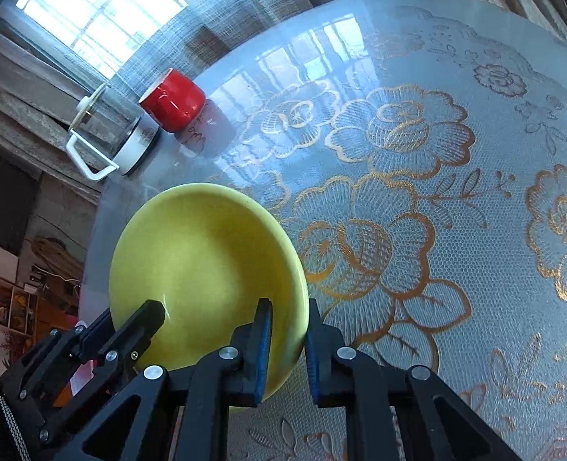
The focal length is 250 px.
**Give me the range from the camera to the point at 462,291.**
about 0.099 m

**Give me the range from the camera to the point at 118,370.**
about 0.078 m

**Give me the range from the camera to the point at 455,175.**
about 0.124 m

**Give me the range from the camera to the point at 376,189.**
about 0.149 m

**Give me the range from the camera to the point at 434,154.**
about 0.136 m

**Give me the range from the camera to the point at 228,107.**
about 0.304 m

